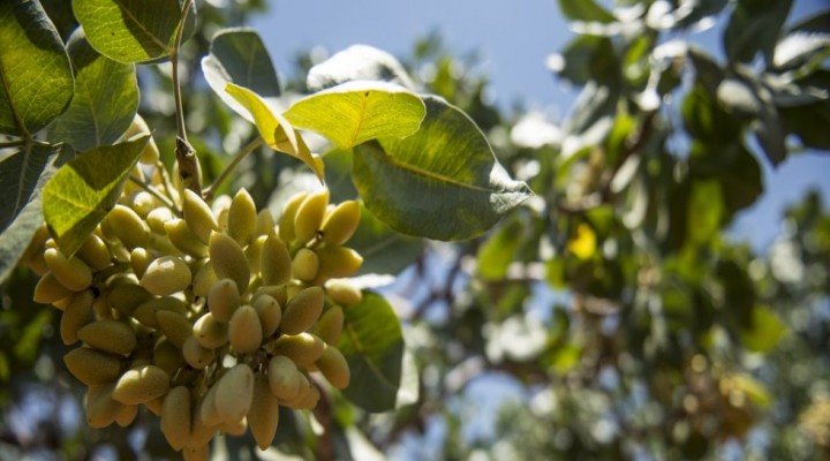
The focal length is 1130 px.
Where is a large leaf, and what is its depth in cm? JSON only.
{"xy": [436, 178], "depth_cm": 37.0}
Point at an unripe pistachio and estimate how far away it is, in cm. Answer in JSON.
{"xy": [263, 413], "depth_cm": 33.6}
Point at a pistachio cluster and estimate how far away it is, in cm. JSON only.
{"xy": [203, 311], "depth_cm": 36.2}
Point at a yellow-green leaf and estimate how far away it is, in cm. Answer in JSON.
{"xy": [359, 112], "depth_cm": 33.4}
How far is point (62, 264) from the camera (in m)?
0.341
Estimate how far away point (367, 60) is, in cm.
37.9
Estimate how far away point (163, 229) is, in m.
0.361
